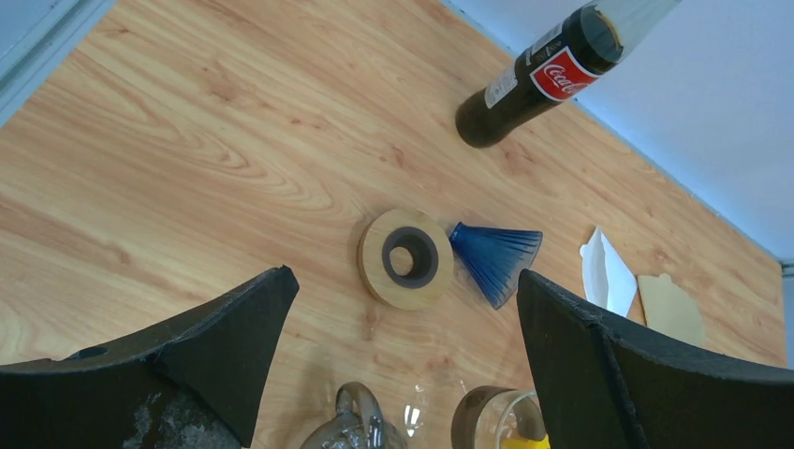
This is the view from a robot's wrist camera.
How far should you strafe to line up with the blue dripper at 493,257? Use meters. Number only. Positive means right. 0.095
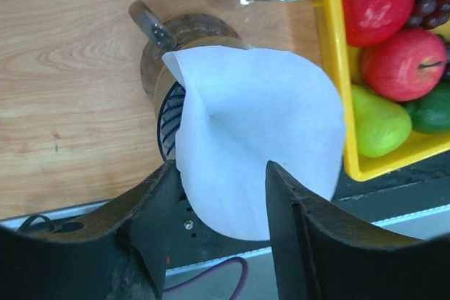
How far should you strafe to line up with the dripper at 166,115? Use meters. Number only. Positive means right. -0.032
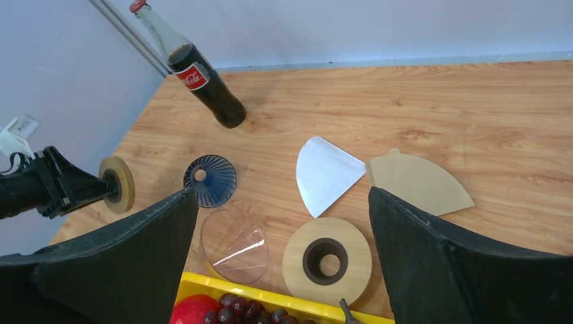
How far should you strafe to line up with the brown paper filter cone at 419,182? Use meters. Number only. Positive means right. 0.189
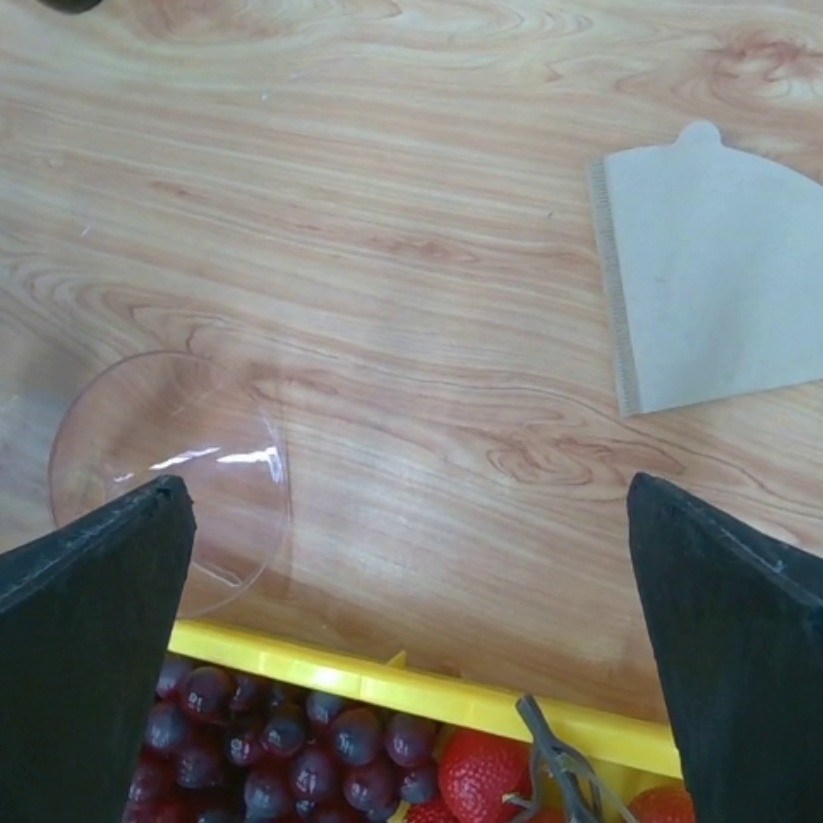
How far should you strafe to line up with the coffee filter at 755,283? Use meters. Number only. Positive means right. 0.143
